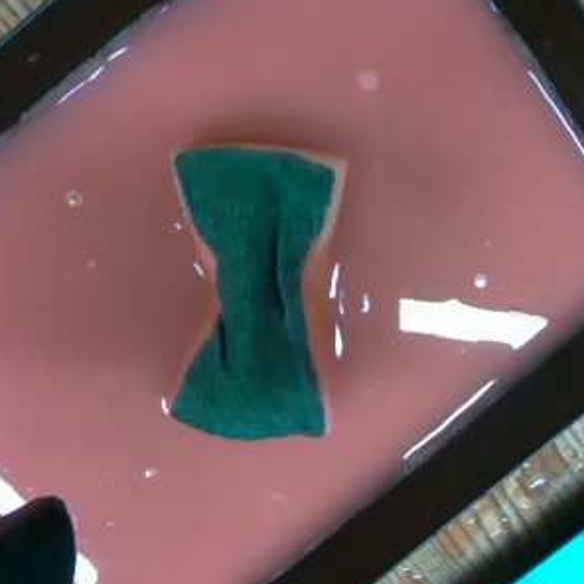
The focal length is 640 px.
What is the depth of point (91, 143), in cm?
20.2
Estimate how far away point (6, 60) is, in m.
0.17
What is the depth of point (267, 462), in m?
0.23
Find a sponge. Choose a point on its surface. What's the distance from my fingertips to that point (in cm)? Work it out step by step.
Where the fingertips would meet: at (377, 534), depth ≈ 9.5 cm
Sponge: at (257, 190), depth ≈ 18.5 cm
Forward = object depth - fingertip depth = 18.5 - 9.5 = 9.0 cm
Right of the fingertips ≈ -3.6 cm
Down from the fingertips ≈ -6.8 cm
Distance = √(forward² + right² + down²) = √(9.0² + (-3.6)² + (-6.8)²) = 11.8 cm
